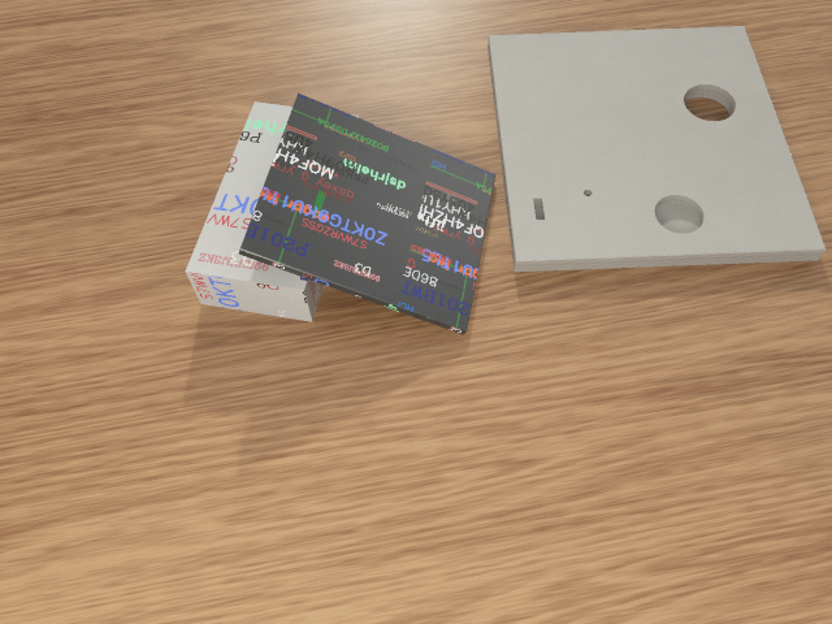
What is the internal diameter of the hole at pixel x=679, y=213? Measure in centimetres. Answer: around 2.7 cm
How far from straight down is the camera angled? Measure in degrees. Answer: around 31 deg
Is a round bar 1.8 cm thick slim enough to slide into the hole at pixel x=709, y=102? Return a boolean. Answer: true
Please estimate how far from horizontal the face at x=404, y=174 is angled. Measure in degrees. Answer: around 22 deg
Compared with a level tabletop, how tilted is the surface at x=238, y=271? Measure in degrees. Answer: around 0 deg
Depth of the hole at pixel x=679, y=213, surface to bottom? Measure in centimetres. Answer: around 0.7 cm
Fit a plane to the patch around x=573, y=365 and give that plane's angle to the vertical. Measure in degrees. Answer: around 90 deg
